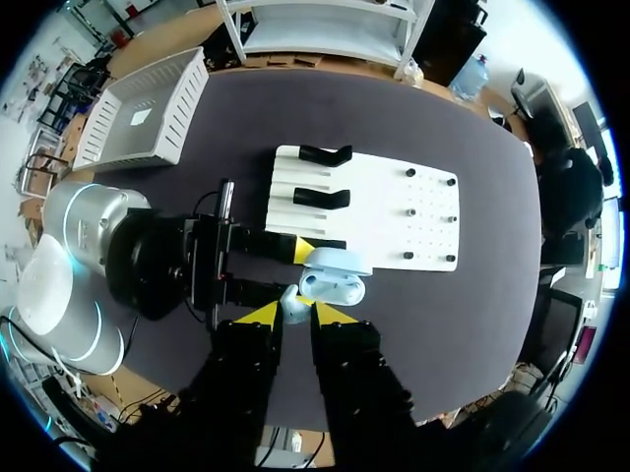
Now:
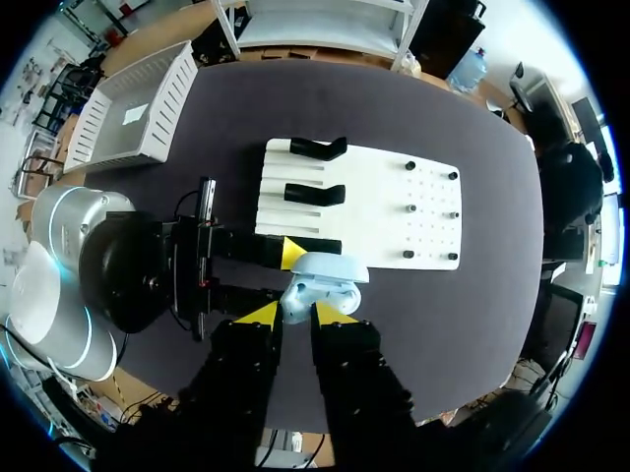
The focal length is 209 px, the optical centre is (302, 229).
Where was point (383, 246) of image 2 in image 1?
[385, 247]
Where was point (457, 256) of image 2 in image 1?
[454, 258]
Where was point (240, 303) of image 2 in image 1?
[255, 295]
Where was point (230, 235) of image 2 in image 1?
[248, 232]
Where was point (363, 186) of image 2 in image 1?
[367, 191]
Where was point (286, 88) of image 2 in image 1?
[295, 96]
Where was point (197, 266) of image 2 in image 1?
[215, 260]
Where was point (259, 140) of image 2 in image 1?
[269, 146]
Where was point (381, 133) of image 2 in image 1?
[384, 141]
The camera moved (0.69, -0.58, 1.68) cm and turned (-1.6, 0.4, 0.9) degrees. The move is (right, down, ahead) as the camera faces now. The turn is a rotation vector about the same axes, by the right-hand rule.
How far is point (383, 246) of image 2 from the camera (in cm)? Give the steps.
Same point in image 1: (385, 247)
Lens distortion: small
Without the rotation = (385, 247) rotated by (1.6, -0.4, -0.9) degrees = (383, 240)
Disparity in y = 240 - 246 = -6 px, too small to triangulate
Depth by eye ≈ 25.1 cm
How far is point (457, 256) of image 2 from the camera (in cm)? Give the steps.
Same point in image 1: (454, 258)
Lens distortion: too large to triangulate
Depth by eye ≈ 23.7 cm
